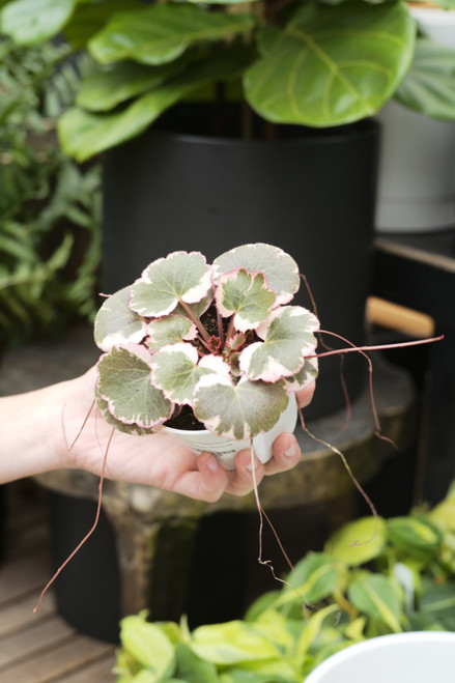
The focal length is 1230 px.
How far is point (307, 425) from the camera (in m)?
1.435
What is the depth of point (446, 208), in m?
1.616
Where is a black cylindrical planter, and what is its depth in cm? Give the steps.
Position in the image: (253, 208)
Edges: (104, 167), (371, 252)
Span in pixels = sqrt((371 - 104)^2 + (252 - 167)^2) = 280 px
True span ≈ 30.2 cm
Depth = focal length * true span / span in pixels = 1230 * 30.2 / 280 = 132.7 cm
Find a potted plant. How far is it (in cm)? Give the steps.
Position in the image: (208, 349)
Edges: (96, 387), (314, 316)
Span in pixels = sqrt((314 - 96)^2 + (387 - 316)^2) = 229 px
True span ≈ 15.2 cm
Depth = focal length * true span / span in pixels = 1230 * 15.2 / 229 = 81.6 cm
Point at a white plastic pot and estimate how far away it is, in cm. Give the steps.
Position in the image: (232, 446)
Edges: (186, 445), (294, 427)
Span in pixels = sqrt((294 - 186)^2 + (445 - 427)^2) = 109 px
True span ≈ 7.9 cm
Depth = focal length * true span / span in pixels = 1230 * 7.9 / 109 = 89.1 cm
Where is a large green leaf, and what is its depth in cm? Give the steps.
Position in the image: (145, 108)
Edges: (62, 147), (249, 52)
Span in pixels = sqrt((249 - 62)^2 + (147 - 52)^2) = 210 px
True span ≈ 22.5 cm
Depth = focal length * true span / span in pixels = 1230 * 22.5 / 210 = 131.8 cm
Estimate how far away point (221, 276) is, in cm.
82.8
